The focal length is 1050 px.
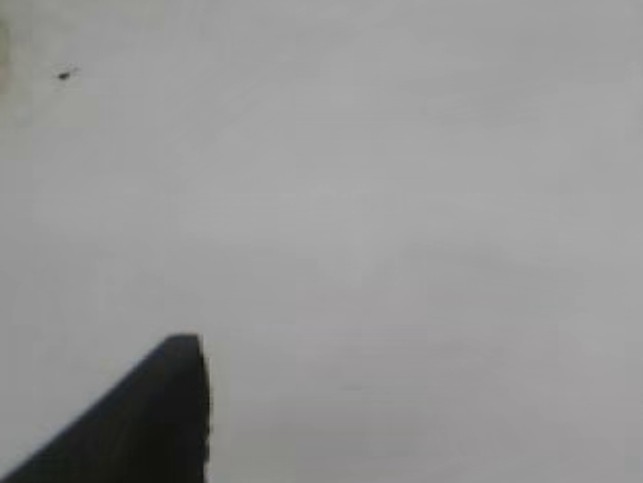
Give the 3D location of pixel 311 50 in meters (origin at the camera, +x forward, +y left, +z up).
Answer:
(0.448, 0.005, 0.082)

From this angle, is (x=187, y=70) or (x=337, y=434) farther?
(x=187, y=70)

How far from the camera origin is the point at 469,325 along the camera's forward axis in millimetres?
365

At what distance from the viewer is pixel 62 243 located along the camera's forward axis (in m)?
0.41

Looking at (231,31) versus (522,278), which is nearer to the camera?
(522,278)

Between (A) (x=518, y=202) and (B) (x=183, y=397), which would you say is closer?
(B) (x=183, y=397)

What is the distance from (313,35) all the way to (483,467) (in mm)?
205

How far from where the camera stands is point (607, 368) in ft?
1.15

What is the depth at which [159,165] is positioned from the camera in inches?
16.59

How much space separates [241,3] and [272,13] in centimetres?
1.6

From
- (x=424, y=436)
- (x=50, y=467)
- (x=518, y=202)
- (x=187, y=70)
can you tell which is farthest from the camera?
(x=187, y=70)

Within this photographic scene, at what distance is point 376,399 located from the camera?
354mm

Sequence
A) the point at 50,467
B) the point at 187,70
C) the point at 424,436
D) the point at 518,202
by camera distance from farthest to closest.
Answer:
the point at 187,70
the point at 518,202
the point at 424,436
the point at 50,467

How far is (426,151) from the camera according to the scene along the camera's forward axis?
41.1 cm

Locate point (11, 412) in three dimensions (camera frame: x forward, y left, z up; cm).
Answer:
(36.8, 10.0, -5.5)

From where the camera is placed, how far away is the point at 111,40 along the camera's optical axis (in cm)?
46.4

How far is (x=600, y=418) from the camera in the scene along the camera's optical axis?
0.34m

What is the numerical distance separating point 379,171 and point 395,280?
0.165ft

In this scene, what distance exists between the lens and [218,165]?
41.8 centimetres

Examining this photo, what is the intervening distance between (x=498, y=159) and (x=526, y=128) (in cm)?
2.0

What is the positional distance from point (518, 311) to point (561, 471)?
0.191 feet

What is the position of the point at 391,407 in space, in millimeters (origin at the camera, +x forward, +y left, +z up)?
(351, -23, -54)

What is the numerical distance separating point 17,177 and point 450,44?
18.2 centimetres
